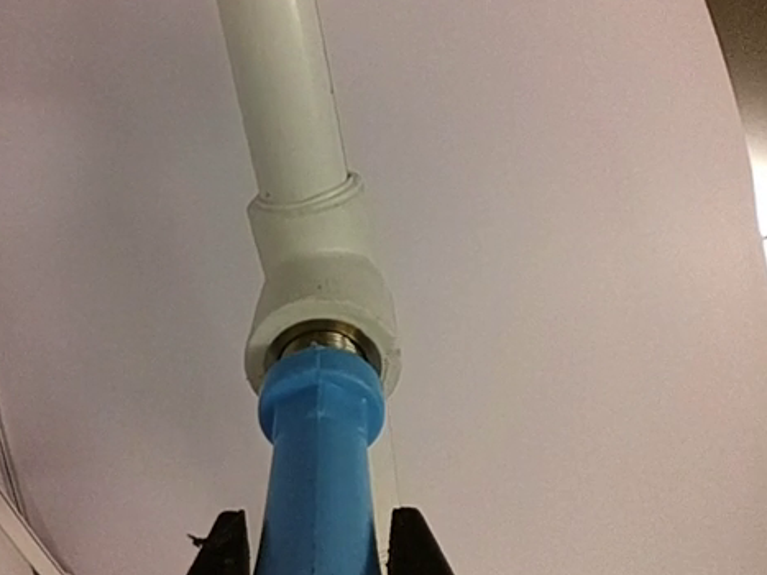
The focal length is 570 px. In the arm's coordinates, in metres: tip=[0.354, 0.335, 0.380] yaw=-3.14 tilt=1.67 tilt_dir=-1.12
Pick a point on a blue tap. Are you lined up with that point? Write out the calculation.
Blue tap: at (321, 500)
Spot straight below the gripper: left of the picture
Error right in the picture ≈ -0.012 m, after correcting for the viewing angle (in raw pixels, the point is right of the landing spot)
Error up in the picture ≈ -0.010 m
Picture right, in the arm's axes = (cos(yaw), sin(yaw)) = (cos(-3.14), sin(-3.14)) = (-1.000, -0.002)
Picture up, in the arm's axes = (-sin(yaw), cos(yaw)) = (0.002, -1.000)
Move = error right × picture right + error up × picture up = -0.012 × (-1.000, -0.002) + (-0.010) × (0.002, -1.000) = (0.012, 0.010) m
New position = tip + move = (0.354, 0.335) + (0.012, 0.010) = (0.366, 0.345) m
Distance to move = √(0.012² + 0.010²) = 0.016 m
Lined up (within 0.02 m)? 0.016 < 0.02, so yes
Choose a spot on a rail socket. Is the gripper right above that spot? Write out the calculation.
Rail socket: at (321, 303)
Spot straight below the gripper: left of the picture
Error right in the picture ≈ -0.039 m, after correcting for the viewing angle (in raw pixels, the point is right of the landing spot)
Error up in the picture ≈ 0.033 m
Picture right, in the arm's axes = (cos(yaw), sin(yaw)) = (cos(-3.14), sin(-3.14)) = (-1.000, -0.002)
Picture up, in the arm's axes = (-sin(yaw), cos(yaw)) = (0.002, -1.000)
Move = error right × picture right + error up × picture up = -0.039 × (-1.000, -0.002) + 0.033 × (0.002, -1.000) = (0.039, -0.033) m
New position = tip + move = (0.354, 0.335) + (0.039, -0.033) = (0.393, 0.302) m
Distance to move = √(0.039² + (-0.033)²) = 0.051 m
Lined up (within 0.02 m)? 0.051 ≥ 0.02, so no
